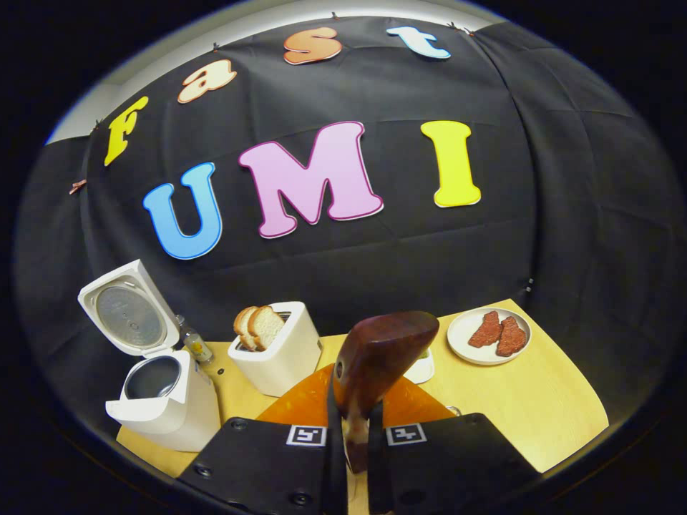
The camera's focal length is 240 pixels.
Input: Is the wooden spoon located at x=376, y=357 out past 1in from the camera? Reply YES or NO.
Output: YES.
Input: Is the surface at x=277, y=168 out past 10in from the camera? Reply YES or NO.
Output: YES.
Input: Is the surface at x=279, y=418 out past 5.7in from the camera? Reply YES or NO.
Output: NO.
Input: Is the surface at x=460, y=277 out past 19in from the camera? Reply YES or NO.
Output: YES.
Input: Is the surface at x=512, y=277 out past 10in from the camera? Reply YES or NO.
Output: YES.
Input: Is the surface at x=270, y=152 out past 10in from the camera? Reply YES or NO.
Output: YES.
